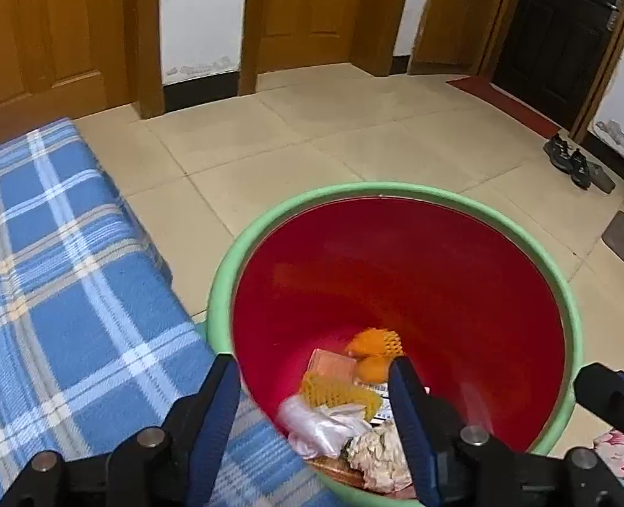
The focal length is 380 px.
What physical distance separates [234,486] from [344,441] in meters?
0.243

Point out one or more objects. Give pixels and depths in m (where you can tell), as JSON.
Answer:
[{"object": "crumpled cream paper wad", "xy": [379, 455], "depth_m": 0.305}, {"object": "clear plastic bag", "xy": [317, 424]}, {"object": "red bin", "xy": [569, 317], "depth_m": 0.215}]

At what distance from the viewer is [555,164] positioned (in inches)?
64.15

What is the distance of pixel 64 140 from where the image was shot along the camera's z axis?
263 mm

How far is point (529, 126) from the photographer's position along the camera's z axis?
1.970 metres

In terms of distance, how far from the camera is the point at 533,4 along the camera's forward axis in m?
1.907

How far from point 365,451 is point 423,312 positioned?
0.154m

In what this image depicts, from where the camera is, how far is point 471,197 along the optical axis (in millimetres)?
1302

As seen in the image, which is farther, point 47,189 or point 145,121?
point 145,121

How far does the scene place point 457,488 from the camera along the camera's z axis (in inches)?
2.44

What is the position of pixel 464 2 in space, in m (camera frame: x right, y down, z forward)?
(0.973, -1.639, 1.927)

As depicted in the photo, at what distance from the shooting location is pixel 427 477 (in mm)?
69

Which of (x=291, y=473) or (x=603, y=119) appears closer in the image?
(x=291, y=473)

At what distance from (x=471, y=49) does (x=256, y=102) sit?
1.773 metres

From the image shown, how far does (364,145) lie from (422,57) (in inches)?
47.12

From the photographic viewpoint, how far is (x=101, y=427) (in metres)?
0.129

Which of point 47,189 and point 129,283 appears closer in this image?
point 129,283

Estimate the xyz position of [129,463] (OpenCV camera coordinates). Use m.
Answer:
(-0.037, 0.042, 0.062)
